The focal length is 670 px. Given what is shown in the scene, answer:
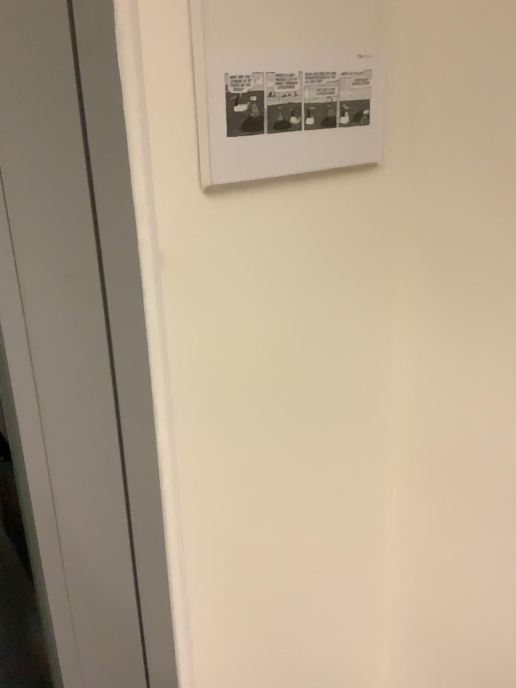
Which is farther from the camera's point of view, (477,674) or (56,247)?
(477,674)

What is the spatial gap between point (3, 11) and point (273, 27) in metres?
0.23

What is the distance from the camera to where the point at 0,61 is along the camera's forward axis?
501 millimetres

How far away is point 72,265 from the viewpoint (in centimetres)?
58

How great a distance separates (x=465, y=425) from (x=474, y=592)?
21 cm

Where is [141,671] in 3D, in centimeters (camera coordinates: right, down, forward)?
(-13, 38, 79)

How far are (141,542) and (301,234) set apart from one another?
1.21 ft

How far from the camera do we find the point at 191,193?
1.98ft

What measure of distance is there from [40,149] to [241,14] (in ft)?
0.69

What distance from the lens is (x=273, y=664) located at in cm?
89

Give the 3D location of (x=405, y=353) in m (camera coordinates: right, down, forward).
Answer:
(0.17, 0.01, 0.80)

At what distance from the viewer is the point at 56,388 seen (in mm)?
614

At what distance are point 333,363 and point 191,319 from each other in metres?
0.20

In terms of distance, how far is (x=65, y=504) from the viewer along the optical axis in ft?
2.16

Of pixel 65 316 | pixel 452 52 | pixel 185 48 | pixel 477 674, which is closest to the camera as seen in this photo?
pixel 185 48

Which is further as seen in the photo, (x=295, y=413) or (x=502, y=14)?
(x=295, y=413)

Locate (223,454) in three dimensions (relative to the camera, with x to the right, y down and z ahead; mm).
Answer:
(-37, 118, 723)

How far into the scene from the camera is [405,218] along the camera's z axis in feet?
2.46

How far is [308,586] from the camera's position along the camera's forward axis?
871 millimetres

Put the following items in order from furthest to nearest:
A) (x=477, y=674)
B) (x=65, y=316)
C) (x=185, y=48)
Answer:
(x=477, y=674) → (x=65, y=316) → (x=185, y=48)

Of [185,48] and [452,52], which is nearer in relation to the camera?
[185,48]

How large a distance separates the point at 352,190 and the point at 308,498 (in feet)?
1.21

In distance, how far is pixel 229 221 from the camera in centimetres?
64
